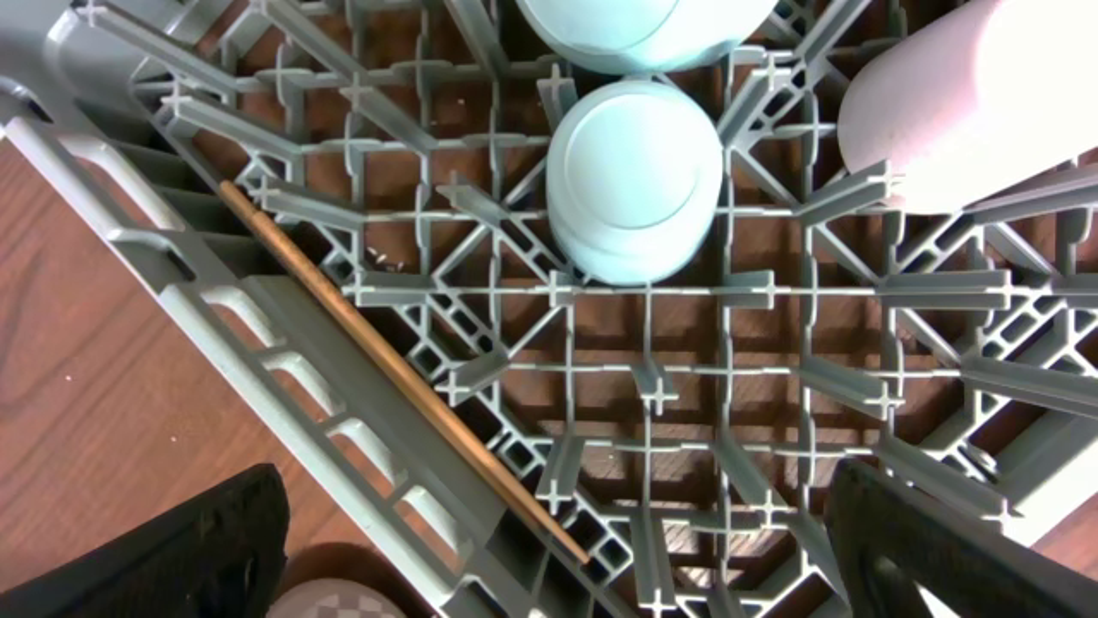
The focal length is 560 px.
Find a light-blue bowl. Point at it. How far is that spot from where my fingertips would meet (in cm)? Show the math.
Where the fingertips would meet: pixel (542, 511), depth ~ 9.5 cm
Light-blue bowl: pixel (633, 172), depth ~ 17.8 cm
Forward = object depth - fingertip depth = 17.8 - 9.5 = 8.3 cm
Right of the fingertips ~ 2.9 cm
Down from the fingertips ~ -7.8 cm
Total distance = sqrt(forward**2 + right**2 + down**2) = sqrt(8.3**2 + 2.9**2 + (-7.8)**2) = 11.8 cm
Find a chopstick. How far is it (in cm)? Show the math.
Pixel: (404, 371)
Edges: (220, 182), (573, 557)
Span in the image = sqrt((573 - 220)**2 + (557 - 182)**2) = 515 px
Actual span ~ 26.5 cm
Distance from the camera = focal length * actual span / span in the image = 560 * 26.5 / 515 = 28.8 cm
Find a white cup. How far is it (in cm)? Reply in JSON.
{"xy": [978, 103], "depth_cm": 17.3}
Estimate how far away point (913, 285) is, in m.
0.232
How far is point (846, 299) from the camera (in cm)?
27.4
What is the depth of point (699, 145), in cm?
17.6
